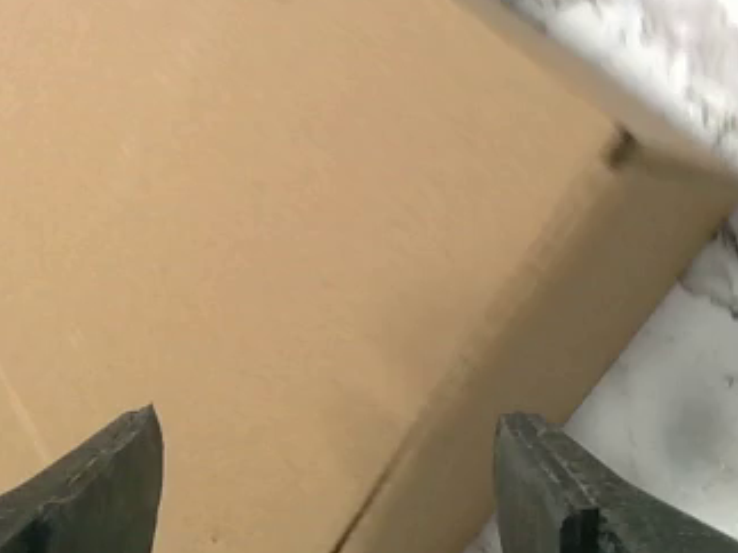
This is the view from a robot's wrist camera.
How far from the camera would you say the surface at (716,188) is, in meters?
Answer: The surface at (716,188) appears at a camera distance of 0.185 m.
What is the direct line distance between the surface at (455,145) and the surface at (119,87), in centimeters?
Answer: The surface at (119,87) lies at a distance from the surface at (455,145) of about 11.4 cm.
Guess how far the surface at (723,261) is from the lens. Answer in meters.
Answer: From where the picture was taken, the surface at (723,261) is about 0.200 m away.
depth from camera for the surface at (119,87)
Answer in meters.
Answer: Relative to the camera, the surface at (119,87) sits at a depth of 0.248 m.
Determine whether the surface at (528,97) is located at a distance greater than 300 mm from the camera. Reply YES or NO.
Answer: NO.
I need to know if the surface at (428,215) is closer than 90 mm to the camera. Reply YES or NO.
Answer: NO.
